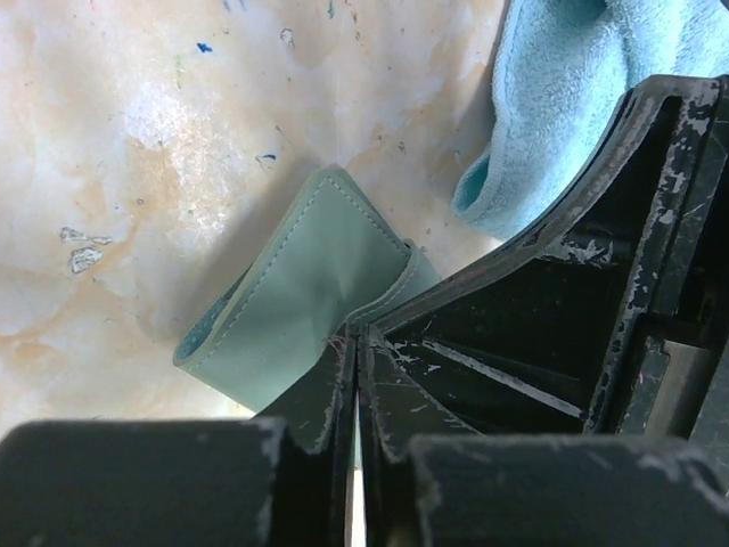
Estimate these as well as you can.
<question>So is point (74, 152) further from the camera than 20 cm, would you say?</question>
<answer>No.</answer>
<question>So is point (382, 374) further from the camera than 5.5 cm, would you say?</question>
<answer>Yes.</answer>
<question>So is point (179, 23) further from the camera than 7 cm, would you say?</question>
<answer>Yes.</answer>
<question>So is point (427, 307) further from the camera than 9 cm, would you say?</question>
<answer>Yes.</answer>
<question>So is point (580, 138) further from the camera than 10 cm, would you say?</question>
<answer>Yes.</answer>
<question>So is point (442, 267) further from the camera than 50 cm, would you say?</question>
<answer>No.</answer>
